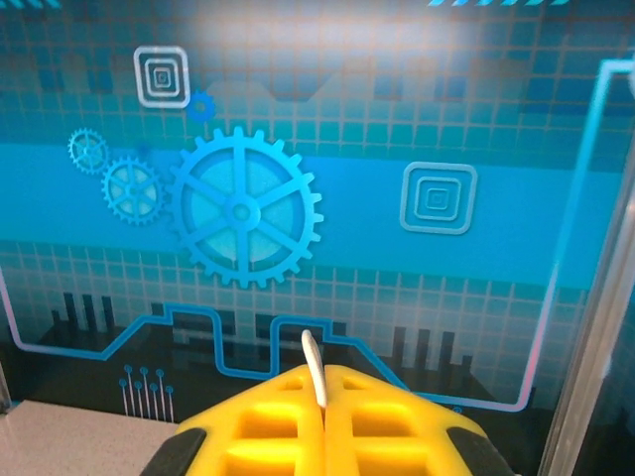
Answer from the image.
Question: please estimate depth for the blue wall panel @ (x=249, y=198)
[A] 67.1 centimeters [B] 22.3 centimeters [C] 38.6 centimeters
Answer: A

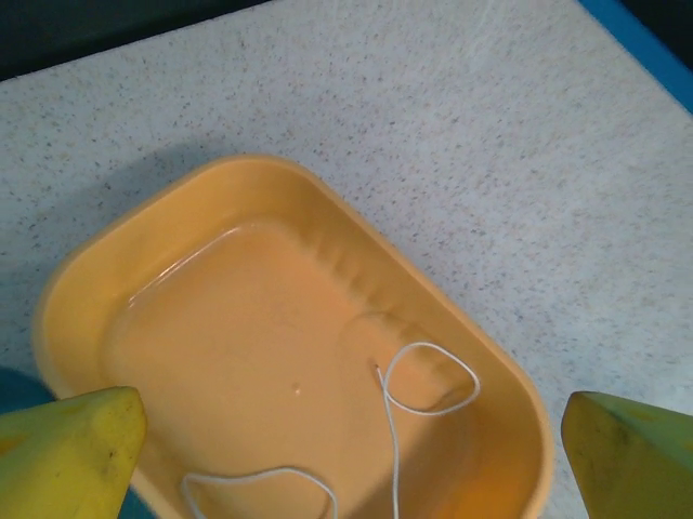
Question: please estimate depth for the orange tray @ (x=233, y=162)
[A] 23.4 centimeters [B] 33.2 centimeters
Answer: A

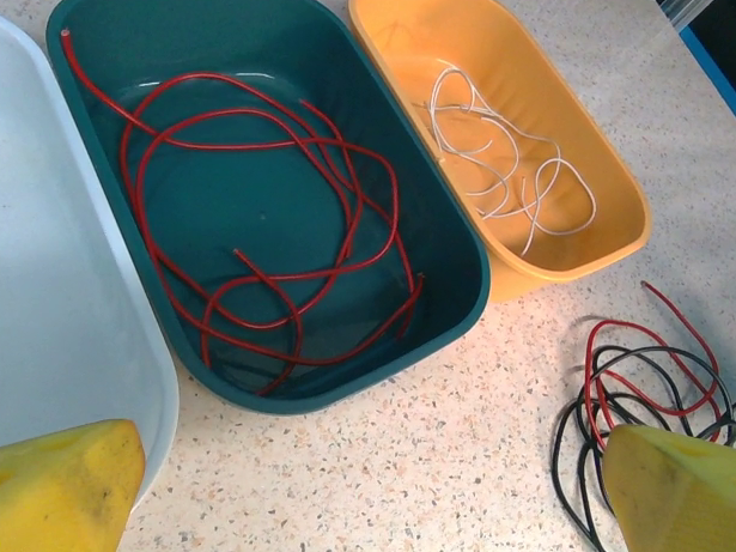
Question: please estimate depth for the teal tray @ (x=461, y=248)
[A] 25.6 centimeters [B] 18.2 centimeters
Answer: A

